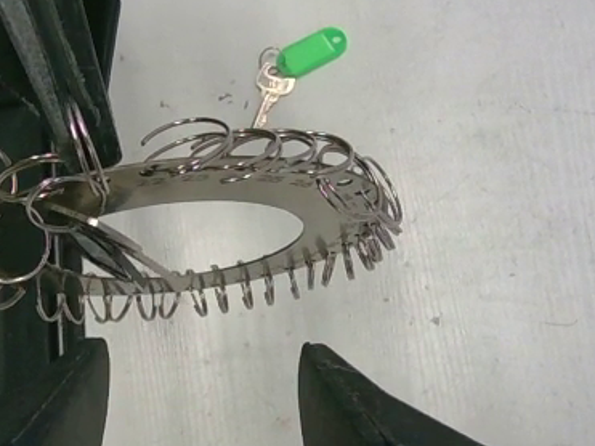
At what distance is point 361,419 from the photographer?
0.311 ft

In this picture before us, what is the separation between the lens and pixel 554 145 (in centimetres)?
41.1

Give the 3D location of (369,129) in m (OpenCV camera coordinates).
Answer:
(0.045, -0.060, 0.423)

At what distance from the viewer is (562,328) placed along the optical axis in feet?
1.25

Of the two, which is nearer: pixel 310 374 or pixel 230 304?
pixel 310 374

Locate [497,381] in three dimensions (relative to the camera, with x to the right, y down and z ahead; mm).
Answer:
(115, 92, 376)

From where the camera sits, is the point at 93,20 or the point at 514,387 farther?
the point at 514,387

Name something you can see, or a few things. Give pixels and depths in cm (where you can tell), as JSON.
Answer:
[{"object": "keyring", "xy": [218, 201]}, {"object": "green-headed key", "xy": [311, 52], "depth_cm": 43.3}]

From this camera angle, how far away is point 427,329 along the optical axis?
387 millimetres

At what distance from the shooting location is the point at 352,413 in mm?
97

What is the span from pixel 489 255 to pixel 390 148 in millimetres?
90

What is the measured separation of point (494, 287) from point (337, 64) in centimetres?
17.6

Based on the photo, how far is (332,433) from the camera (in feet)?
0.35

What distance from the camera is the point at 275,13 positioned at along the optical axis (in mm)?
450

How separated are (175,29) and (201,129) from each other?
7.9cm

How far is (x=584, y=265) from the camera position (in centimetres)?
39.0

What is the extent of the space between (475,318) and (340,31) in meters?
0.21

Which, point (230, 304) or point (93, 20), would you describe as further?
point (230, 304)
